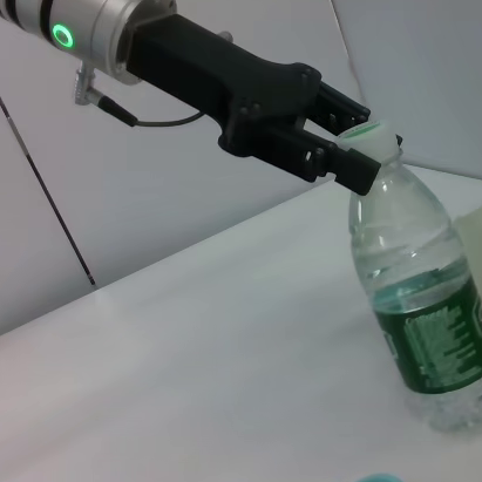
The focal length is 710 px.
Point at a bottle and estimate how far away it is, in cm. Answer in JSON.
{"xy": [407, 250], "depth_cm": 37.5}
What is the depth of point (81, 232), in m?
0.856
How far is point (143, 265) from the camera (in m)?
0.897
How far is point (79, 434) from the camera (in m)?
0.549
